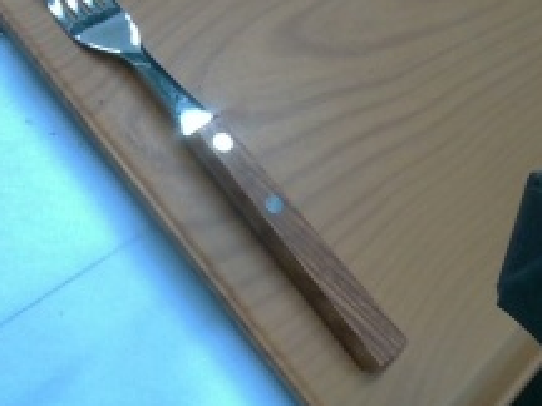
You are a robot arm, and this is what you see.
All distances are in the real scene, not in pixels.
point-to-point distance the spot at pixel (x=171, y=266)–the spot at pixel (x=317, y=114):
8.6 centimetres
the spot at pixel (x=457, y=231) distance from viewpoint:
21.5 centimetres
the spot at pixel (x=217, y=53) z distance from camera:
21.5 centimetres
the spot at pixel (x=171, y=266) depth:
17.4 centimetres
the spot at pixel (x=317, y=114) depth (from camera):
21.8 centimetres
